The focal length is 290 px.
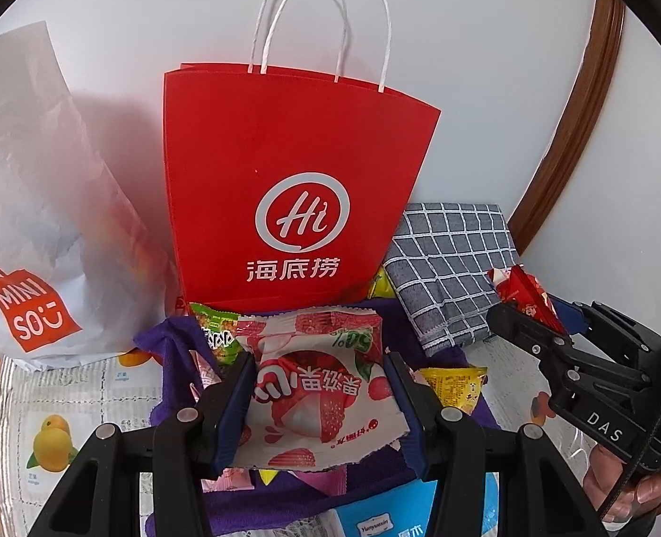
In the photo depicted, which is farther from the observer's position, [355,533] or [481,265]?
[481,265]

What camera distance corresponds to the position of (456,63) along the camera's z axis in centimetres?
29.1

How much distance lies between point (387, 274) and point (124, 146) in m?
0.353

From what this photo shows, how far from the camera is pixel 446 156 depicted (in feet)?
1.342

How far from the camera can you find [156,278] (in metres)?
0.261

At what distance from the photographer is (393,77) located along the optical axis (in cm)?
28.9

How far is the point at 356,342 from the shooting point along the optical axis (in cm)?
11.3

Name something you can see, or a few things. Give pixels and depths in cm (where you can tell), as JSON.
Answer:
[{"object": "lychee packet", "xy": [318, 376], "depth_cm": 10.1}, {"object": "fruit-printed table covering", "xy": [54, 410]}]

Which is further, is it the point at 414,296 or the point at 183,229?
the point at 414,296

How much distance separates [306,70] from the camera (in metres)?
0.252

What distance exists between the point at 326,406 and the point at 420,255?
350 millimetres

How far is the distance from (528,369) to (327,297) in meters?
0.357

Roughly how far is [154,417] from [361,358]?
0.684ft

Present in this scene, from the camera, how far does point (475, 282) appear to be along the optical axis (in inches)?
16.52

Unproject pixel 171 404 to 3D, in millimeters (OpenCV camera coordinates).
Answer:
(-137, 117, 204)

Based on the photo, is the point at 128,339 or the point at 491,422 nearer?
the point at 128,339

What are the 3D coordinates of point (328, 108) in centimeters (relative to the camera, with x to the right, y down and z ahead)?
(0.0, -11.6, 18.9)

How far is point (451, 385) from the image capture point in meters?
0.256
